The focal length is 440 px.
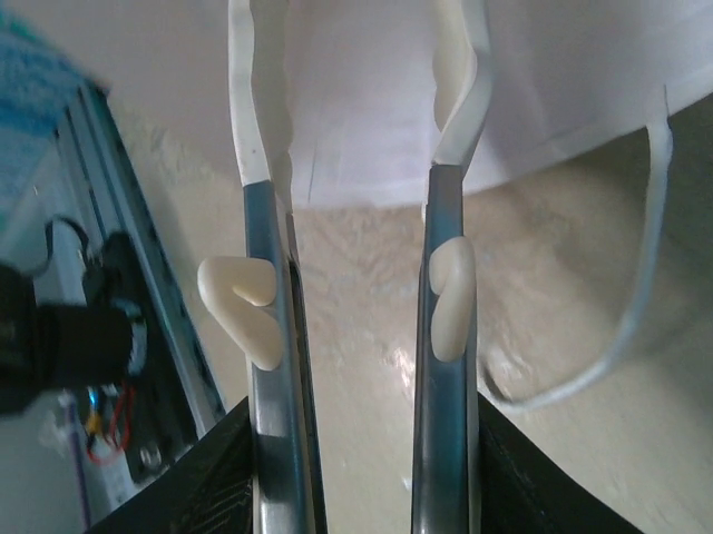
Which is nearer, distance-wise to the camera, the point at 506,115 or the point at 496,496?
the point at 496,496

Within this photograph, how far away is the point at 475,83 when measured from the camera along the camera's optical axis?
90 millimetres

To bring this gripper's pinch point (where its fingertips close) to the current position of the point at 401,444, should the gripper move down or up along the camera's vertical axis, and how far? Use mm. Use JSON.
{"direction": "down", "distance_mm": 52}

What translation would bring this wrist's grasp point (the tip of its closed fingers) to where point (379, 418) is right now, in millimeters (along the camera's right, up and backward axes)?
(10, -43, -117)

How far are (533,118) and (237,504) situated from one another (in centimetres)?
18.3

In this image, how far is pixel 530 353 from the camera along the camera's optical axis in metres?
0.18

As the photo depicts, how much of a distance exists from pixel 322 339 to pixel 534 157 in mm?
139

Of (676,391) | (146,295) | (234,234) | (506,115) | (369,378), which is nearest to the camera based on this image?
(676,391)

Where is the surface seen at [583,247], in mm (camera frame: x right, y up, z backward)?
(89, 7, -172)

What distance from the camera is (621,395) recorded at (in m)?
0.16

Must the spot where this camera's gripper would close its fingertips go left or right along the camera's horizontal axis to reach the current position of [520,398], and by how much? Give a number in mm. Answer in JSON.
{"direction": "right", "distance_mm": 65}

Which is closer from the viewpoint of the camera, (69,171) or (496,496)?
(496,496)

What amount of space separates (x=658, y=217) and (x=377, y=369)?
136mm

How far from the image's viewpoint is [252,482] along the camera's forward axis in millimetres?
83

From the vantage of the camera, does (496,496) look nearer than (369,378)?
Yes

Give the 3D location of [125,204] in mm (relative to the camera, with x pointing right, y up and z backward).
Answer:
(-206, 54, -386)

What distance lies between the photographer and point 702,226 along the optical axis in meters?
0.15

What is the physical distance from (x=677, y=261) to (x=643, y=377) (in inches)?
1.69

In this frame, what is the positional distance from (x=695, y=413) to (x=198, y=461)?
0.525 ft

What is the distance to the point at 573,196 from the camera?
176 mm

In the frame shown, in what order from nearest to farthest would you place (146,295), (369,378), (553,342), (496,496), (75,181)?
(496,496) → (553,342) → (369,378) → (146,295) → (75,181)

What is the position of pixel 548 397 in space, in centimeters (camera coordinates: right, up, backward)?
(7.6, -5.3, -17.1)

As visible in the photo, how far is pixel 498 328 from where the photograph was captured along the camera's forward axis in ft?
0.61

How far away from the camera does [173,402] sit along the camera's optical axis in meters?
0.29

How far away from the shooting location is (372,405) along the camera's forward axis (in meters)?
0.22

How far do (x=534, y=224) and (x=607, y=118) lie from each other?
50 millimetres

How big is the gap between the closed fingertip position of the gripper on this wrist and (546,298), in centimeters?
11.3
